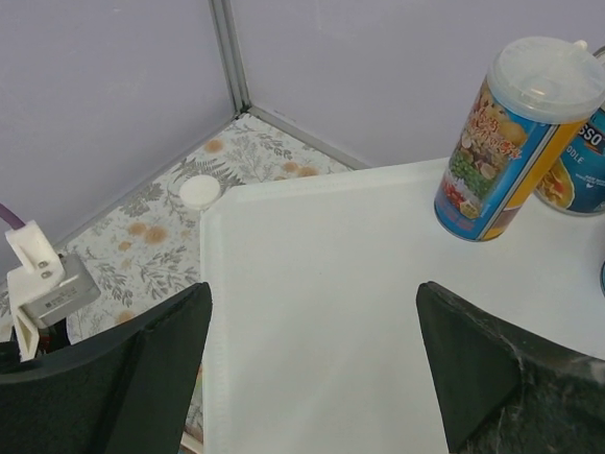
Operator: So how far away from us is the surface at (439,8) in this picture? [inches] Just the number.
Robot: 20.6
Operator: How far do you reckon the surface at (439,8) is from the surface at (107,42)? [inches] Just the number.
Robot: 20.1
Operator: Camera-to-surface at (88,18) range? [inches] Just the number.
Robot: 24.8
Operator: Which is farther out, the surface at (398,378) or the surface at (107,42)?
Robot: surface at (107,42)
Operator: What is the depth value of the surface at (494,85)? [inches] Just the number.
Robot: 9.2
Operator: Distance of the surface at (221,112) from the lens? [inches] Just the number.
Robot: 37.1
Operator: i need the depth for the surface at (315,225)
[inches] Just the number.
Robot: 13.5
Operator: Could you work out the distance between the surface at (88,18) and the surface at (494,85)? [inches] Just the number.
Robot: 24.9
